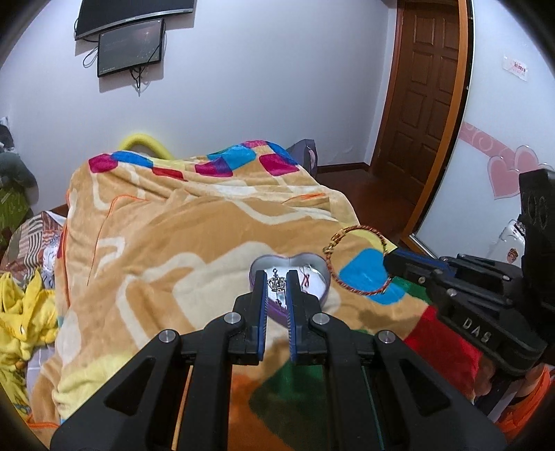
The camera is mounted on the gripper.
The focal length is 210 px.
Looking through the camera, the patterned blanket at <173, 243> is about 28.6 centimeters away.
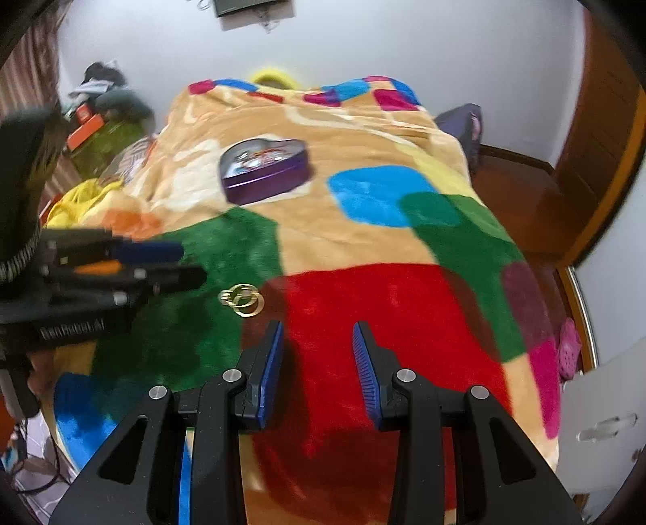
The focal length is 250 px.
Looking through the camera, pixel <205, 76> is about 107.5 centimeters away.
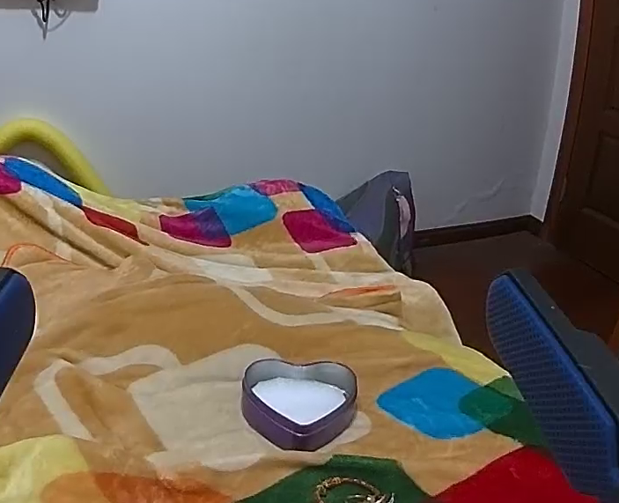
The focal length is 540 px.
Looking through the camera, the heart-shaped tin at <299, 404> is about 46.2 centimeters away.
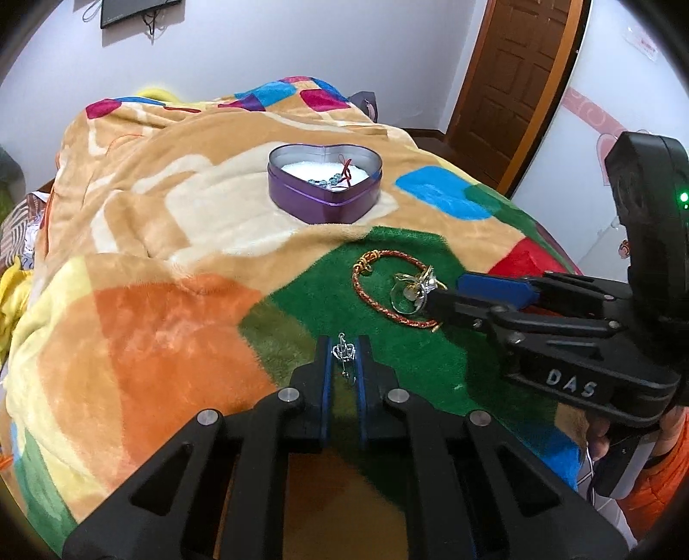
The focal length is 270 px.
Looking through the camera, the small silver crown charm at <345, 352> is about 12.1 centimeters away.
